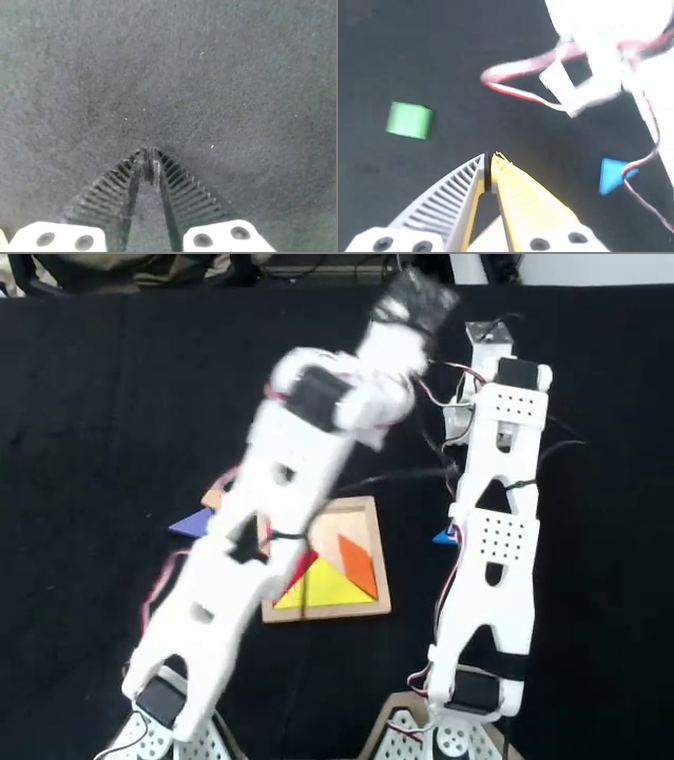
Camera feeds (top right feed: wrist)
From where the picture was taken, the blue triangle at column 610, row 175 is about 0.247m away.
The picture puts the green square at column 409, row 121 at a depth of 0.268m.
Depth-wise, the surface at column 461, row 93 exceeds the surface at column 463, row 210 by 0.182m.
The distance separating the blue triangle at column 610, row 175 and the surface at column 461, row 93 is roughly 0.182m.
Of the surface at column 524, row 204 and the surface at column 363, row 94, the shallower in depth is the surface at column 524, row 204.
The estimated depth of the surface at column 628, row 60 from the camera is 0.264m.
